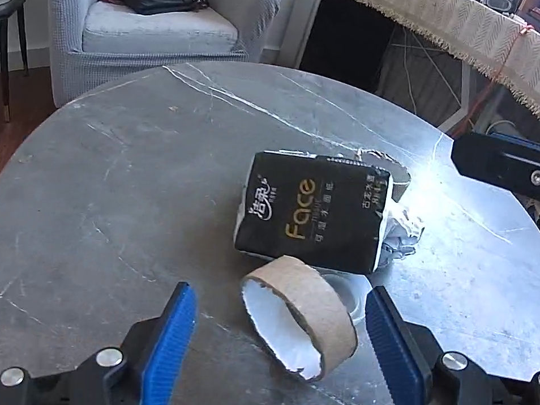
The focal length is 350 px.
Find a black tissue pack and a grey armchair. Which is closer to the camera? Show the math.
Black tissue pack: at (315, 208), depth ≈ 17.2 cm
Grey armchair: at (101, 42), depth ≈ 81.0 cm
Depths: 17.2 < 81.0
Answer: black tissue pack
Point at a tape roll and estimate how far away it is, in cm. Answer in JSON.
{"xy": [299, 316], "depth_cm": 13.0}
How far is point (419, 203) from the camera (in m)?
0.273
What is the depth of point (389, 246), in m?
0.184
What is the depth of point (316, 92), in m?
0.379
